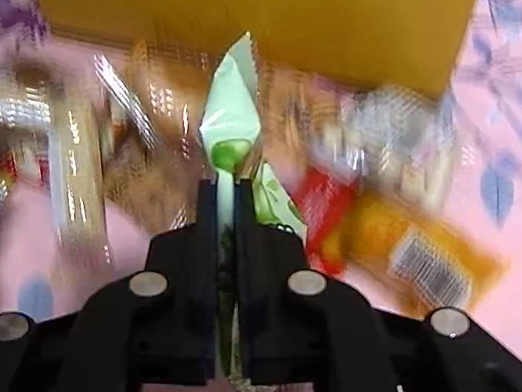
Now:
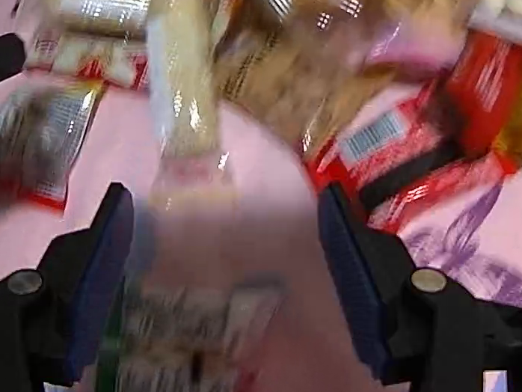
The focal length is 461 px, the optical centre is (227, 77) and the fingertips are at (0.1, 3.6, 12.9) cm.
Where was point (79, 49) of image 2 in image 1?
out of view
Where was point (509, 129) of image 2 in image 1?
[341, 238]
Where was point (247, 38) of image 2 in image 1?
[131, 150]
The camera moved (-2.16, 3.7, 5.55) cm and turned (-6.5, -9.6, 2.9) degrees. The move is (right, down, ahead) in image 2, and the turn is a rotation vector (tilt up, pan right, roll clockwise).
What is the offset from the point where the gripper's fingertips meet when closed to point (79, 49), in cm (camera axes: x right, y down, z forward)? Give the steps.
In image 1: out of view, so can't triangulate
Depth ≈ 27.8 cm
Right of the camera ≈ -9.3 cm
Down from the camera ≈ -1.8 cm
Offset = (right, down, depth) - fingertips = (-9.3, -1.8, 27.8) - (0.1, 3.6, 12.9) = (-9.4, -5.4, 14.9) cm
Between the fingers? no
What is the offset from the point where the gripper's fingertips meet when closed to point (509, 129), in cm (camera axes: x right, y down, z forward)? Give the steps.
In image 1: (341, 238)
Lens distortion: too large to triangulate
Depth ≈ 17.1 cm
Right of the camera ≈ 12.2 cm
Down from the camera ≈ 2.2 cm
Offset = (right, down, depth) - fingertips = (12.2, 2.2, 17.1) - (0.1, 3.6, 12.9) = (12.1, -1.4, 4.2) cm
Between the fingers? no
